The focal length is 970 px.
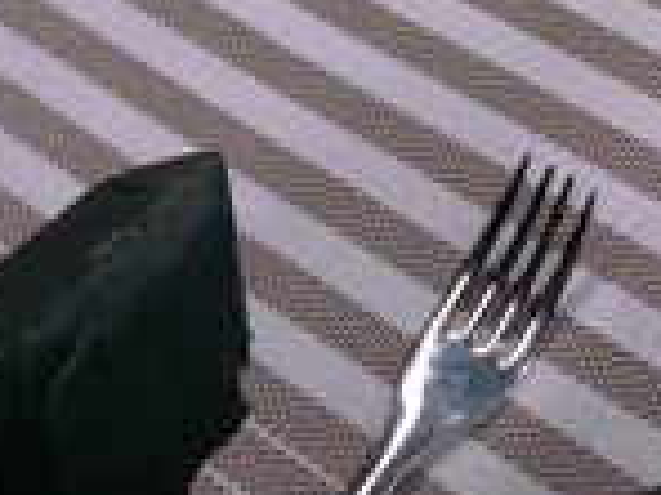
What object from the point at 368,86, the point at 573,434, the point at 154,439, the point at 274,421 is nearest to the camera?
the point at 154,439

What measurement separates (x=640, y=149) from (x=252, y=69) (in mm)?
102

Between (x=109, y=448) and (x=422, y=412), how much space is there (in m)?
0.137

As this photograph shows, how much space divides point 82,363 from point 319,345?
0.148 metres

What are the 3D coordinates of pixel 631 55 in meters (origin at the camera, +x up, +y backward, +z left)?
(0.048, -0.231, -0.074)

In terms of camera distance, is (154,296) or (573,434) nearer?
(154,296)

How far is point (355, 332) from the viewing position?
0.224m

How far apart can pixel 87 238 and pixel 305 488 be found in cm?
13.7

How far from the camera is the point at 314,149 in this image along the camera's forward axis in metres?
0.245

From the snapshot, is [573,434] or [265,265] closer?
[573,434]

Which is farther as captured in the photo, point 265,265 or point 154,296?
point 265,265

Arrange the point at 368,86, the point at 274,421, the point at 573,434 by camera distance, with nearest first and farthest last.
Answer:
the point at 573,434, the point at 274,421, the point at 368,86

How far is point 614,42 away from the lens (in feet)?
0.767

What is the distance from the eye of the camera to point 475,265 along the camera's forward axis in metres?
0.221

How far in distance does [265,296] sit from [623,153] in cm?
9.0

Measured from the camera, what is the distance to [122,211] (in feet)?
0.298

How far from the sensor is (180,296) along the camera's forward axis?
3.60 inches

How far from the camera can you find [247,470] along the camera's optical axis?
21.9 centimetres

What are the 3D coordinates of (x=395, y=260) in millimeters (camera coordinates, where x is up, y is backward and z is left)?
(-3, -228, -16)

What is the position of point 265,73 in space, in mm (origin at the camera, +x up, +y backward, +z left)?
(45, -258, 15)

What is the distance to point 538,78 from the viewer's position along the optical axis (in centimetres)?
23.6

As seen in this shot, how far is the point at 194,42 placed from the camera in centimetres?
26.7
